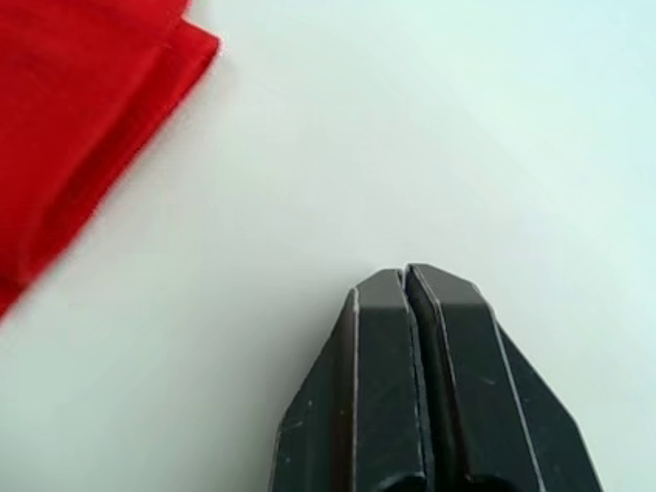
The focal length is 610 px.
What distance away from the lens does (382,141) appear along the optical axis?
0.13 metres

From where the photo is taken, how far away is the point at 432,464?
0.06m

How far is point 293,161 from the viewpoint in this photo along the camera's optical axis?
0.12 m

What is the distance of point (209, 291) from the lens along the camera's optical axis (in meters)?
0.10

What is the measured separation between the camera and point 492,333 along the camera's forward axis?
0.229 feet

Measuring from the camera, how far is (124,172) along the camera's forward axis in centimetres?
10.6

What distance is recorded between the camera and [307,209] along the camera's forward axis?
11.1 centimetres

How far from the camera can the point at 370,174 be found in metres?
0.12

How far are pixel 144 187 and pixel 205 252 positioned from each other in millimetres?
16

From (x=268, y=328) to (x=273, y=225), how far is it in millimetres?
19

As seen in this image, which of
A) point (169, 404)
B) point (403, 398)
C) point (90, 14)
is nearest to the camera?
point (403, 398)

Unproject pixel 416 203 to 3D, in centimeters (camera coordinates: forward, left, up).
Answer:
(11.9, -1.8, 0.8)

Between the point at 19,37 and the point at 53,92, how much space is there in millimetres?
14

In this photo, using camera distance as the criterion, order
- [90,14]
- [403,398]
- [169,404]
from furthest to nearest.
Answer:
1. [90,14]
2. [169,404]
3. [403,398]

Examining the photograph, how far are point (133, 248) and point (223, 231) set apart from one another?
0.048 feet

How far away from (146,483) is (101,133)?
0.187 ft

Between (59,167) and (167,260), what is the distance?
0.073ft

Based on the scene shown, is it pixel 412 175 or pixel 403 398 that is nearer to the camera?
pixel 403 398

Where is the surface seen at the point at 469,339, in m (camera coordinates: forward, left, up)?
(0.068, -0.016, -0.011)

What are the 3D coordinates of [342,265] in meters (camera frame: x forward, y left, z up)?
(0.107, -0.003, -0.003)

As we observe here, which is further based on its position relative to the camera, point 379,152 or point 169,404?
point 379,152

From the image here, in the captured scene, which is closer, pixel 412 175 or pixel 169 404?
pixel 169 404

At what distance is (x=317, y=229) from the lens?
0.11 metres
